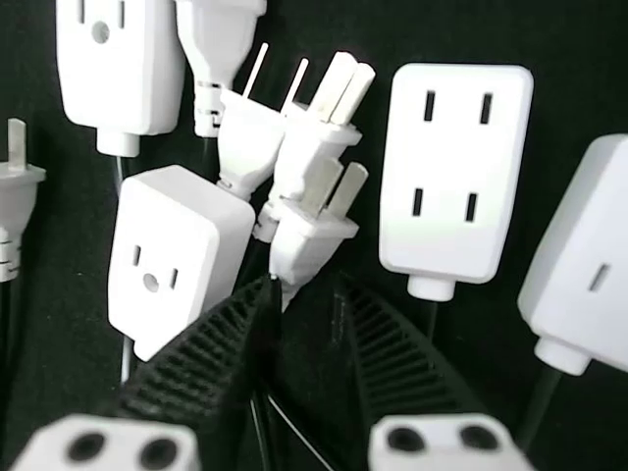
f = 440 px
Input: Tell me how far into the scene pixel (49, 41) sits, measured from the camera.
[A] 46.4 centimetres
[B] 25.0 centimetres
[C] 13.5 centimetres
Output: C
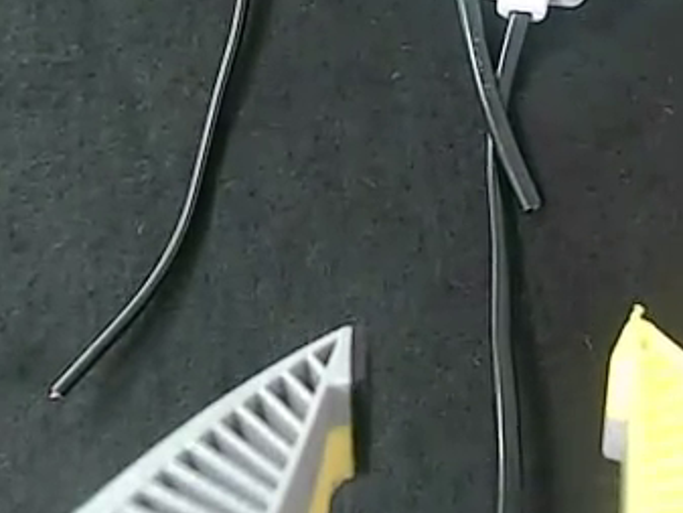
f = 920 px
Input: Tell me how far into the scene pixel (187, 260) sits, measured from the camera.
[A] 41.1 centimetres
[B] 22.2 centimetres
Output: B
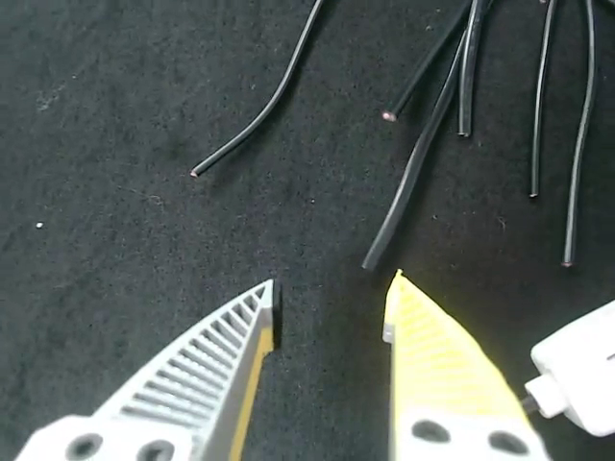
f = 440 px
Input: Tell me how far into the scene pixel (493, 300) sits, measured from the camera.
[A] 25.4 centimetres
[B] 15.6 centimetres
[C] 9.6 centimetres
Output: B
